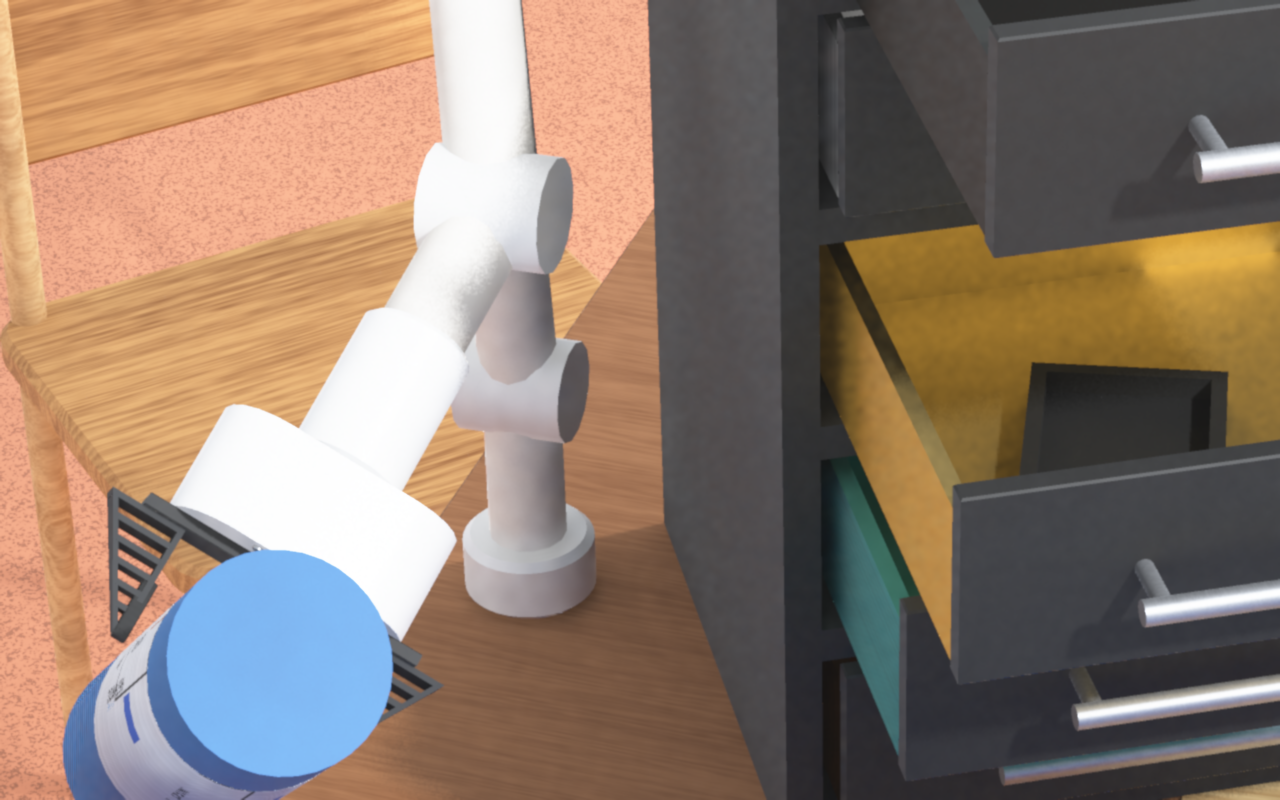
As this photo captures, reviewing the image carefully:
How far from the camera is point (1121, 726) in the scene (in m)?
1.78

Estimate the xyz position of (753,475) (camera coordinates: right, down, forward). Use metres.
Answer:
(0.052, 0.035, 1.892)

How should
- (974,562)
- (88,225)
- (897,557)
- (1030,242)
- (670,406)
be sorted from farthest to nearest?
1. (88,225)
2. (670,406)
3. (897,557)
4. (974,562)
5. (1030,242)

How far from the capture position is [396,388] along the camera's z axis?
5.713 ft

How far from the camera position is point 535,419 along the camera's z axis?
2043mm

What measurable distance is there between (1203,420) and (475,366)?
1.361ft

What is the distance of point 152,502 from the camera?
5.625 ft

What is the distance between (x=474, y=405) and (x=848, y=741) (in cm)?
28.4

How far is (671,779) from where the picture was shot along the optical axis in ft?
6.54

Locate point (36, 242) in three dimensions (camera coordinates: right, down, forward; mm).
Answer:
(-461, -120, 3132)

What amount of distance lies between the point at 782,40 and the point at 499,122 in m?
0.15

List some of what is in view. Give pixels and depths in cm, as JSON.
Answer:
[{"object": "bottle", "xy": [235, 688], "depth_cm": 155.7}]

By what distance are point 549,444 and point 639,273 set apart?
0.34 meters

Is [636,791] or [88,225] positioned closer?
[636,791]

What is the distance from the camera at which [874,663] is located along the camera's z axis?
1815 mm

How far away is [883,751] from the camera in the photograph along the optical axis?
1.90 metres

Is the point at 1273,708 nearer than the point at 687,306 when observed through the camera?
Yes

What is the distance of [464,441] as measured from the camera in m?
3.00
